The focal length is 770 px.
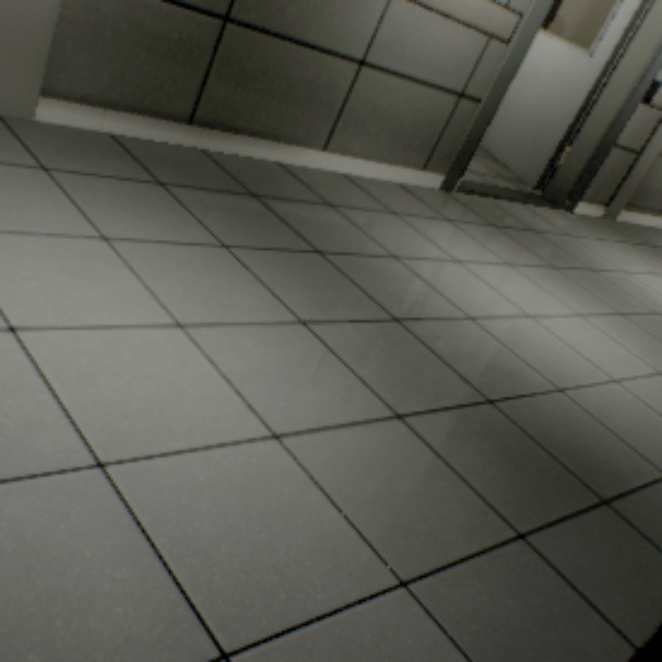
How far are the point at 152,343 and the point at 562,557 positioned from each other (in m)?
1.24

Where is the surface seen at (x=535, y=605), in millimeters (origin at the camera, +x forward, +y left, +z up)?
(1820, -483, -656)

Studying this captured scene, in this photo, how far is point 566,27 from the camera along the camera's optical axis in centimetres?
760

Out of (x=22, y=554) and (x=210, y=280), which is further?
(x=210, y=280)

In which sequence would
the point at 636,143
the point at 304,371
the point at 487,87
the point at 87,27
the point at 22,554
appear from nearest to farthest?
the point at 22,554 → the point at 304,371 → the point at 87,27 → the point at 487,87 → the point at 636,143

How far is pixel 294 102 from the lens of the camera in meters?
4.02

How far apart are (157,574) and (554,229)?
15.7 feet

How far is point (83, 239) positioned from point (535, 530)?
163 cm

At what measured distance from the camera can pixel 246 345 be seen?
231 centimetres

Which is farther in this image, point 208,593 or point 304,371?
point 304,371

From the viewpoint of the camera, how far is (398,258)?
11.8 feet

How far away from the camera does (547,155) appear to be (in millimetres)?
6481

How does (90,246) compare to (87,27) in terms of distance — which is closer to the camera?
(90,246)

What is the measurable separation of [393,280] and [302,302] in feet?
2.31

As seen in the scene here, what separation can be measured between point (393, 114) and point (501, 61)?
87 cm

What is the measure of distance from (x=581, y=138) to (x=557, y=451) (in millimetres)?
4331

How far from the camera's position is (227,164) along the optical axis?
375 centimetres

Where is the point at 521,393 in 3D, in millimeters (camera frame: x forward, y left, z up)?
(2862, -699, -239)

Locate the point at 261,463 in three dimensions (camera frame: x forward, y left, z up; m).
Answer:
(1.84, 0.17, -0.32)

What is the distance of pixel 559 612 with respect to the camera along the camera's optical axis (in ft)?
6.02

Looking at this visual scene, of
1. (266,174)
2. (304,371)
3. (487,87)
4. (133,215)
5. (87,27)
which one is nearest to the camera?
(304,371)

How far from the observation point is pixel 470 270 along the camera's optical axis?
12.9ft

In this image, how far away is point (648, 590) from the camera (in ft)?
6.82
